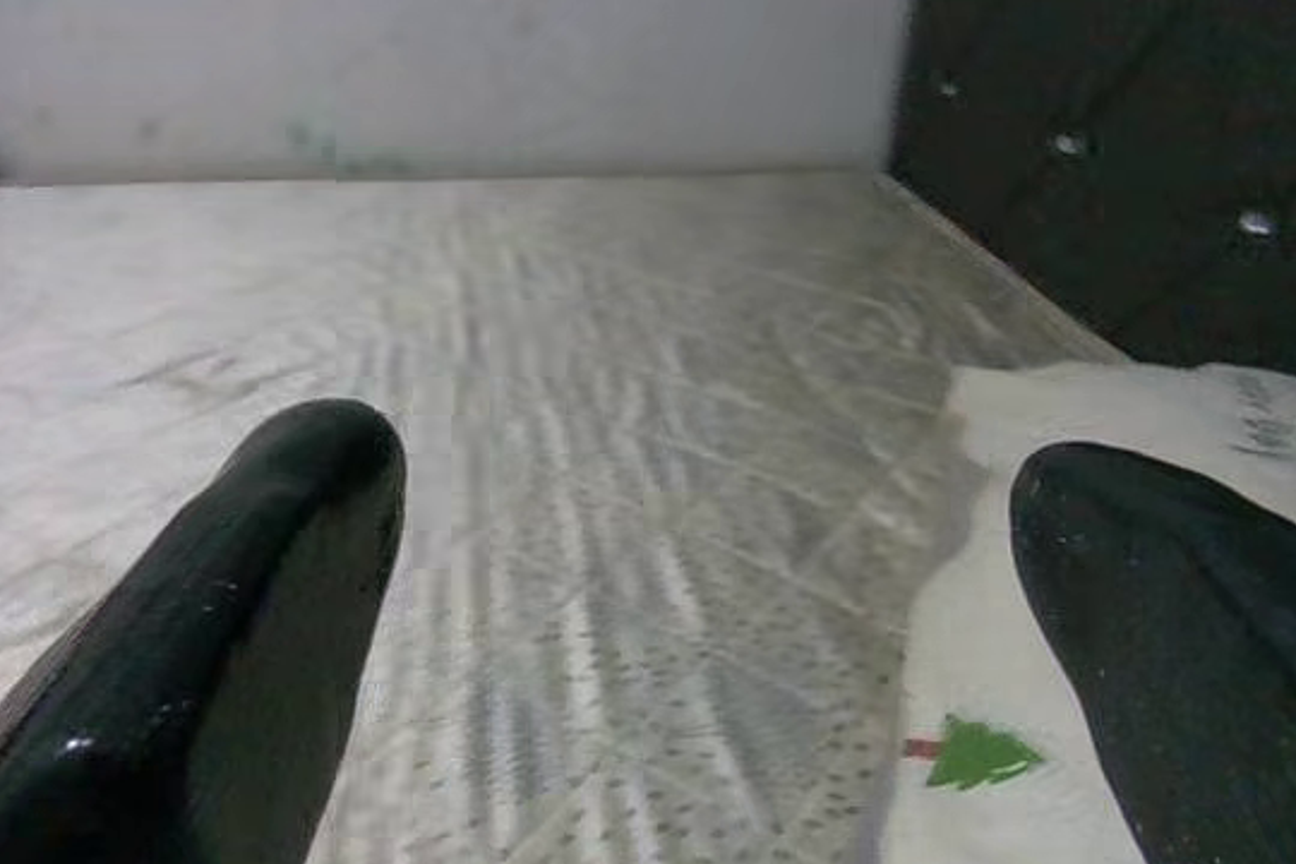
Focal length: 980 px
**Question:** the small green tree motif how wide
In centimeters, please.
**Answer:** Width-wise, the small green tree motif comes in at 3.6cm.

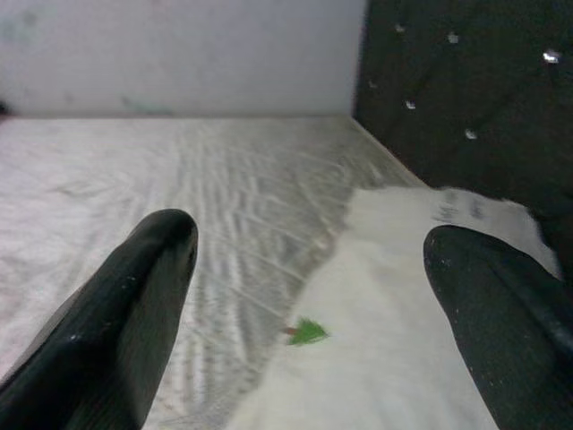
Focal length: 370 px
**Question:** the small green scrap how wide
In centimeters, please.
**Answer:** Width-wise, the small green scrap comes in at 4.0cm.

